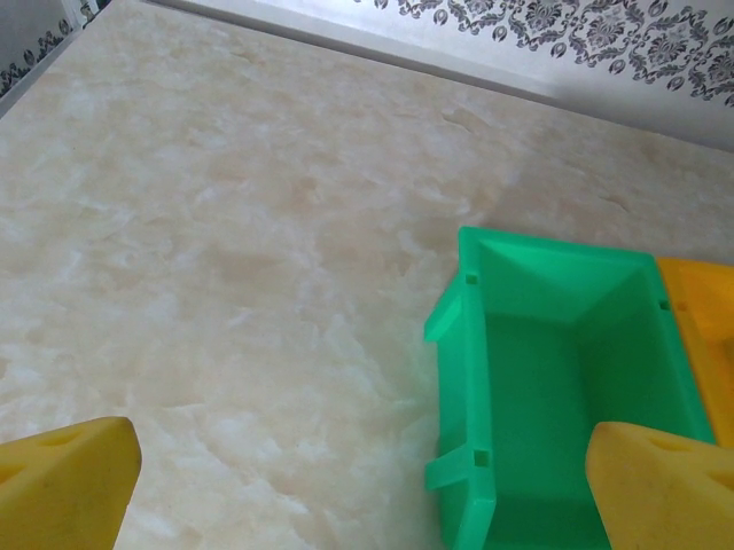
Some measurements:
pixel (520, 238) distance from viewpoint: 255 mm.
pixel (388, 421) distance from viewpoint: 272 mm.
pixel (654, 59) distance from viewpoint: 423 mm.
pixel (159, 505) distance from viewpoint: 232 mm.
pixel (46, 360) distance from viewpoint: 260 mm.
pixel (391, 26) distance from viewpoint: 451 mm.
